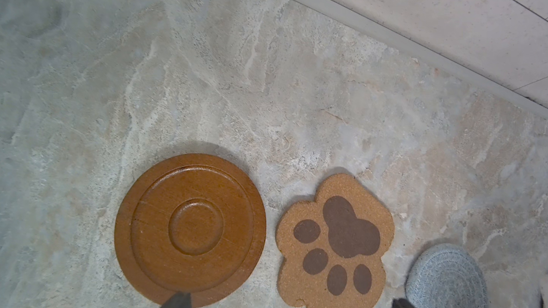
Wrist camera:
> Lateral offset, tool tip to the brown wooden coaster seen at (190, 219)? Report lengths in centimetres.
8.1 centimeters left
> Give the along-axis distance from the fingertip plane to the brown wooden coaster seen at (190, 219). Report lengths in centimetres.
approx. 9.6 centimeters
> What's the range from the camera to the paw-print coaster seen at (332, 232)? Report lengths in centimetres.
approx. 23.7 centimeters
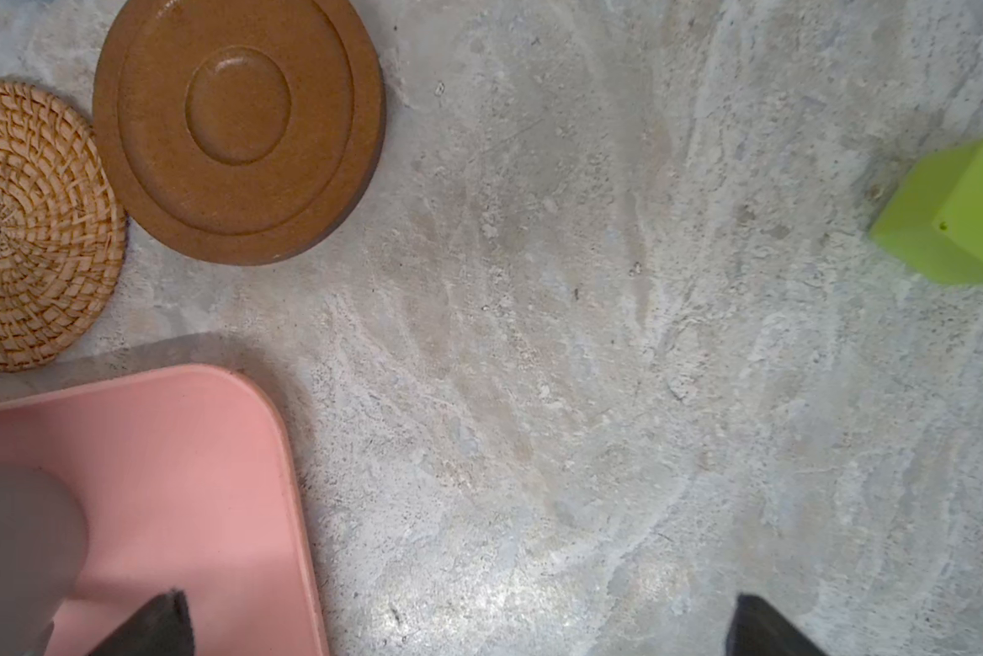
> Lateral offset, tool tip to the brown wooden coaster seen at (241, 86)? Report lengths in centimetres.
8.0 centimeters left
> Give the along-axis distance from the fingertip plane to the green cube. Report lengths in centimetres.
approx. 9.8 centimeters
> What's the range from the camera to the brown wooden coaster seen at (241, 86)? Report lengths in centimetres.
approx. 21.2 centimeters
